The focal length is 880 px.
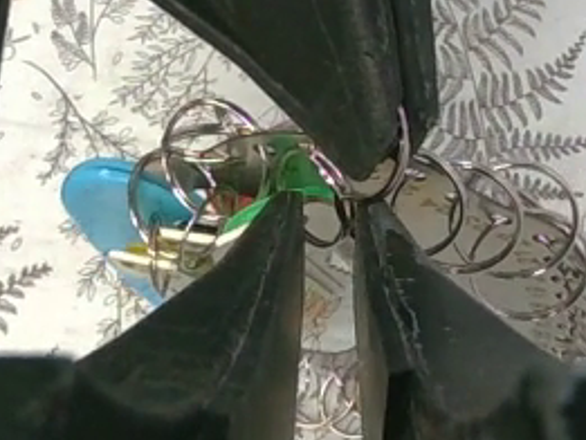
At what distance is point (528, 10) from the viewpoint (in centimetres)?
33.8

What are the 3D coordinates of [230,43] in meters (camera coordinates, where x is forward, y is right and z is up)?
(0.142, -0.010, 0.029)

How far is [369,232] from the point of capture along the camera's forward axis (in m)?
0.126

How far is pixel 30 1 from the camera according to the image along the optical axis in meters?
0.347

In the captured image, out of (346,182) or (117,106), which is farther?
(117,106)

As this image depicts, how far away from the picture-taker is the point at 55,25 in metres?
0.343

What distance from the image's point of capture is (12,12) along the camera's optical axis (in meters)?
0.345

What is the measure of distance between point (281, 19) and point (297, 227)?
0.105 feet

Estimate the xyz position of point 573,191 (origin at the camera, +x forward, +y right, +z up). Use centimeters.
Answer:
(31.5, 10.2, 1.0)

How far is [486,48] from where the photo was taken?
0.334 meters

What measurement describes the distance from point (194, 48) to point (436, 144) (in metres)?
0.100

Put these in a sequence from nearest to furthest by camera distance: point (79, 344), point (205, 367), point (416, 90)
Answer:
point (205, 367), point (416, 90), point (79, 344)

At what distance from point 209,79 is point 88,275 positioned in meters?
0.085

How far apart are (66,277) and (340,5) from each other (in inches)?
8.41

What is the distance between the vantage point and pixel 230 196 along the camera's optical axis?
0.571ft

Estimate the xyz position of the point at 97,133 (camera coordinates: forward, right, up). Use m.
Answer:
(0.329, -0.072, 0.033)

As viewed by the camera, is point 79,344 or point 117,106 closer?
point 79,344

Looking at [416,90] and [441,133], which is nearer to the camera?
[416,90]

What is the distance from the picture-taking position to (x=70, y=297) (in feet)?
1.020

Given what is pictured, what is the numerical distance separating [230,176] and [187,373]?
98 millimetres

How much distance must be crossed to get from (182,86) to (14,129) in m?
0.064

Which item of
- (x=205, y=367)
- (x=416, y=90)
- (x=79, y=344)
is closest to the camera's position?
(x=205, y=367)

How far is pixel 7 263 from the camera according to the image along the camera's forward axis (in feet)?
1.034
